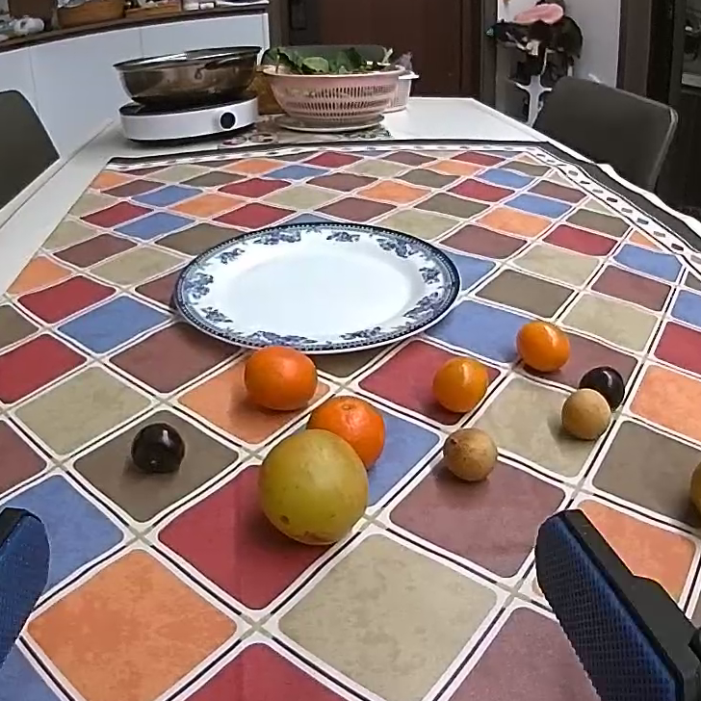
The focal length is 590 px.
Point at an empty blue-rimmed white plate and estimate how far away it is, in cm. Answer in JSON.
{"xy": [399, 245], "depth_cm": 50.7}
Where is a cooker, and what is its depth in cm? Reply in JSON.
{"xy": [186, 100], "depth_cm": 93.1}
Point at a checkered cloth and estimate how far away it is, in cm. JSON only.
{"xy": [200, 616], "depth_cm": 22.5}
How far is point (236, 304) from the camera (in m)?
0.44
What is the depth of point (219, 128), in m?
0.92
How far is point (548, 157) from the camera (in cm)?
82.5
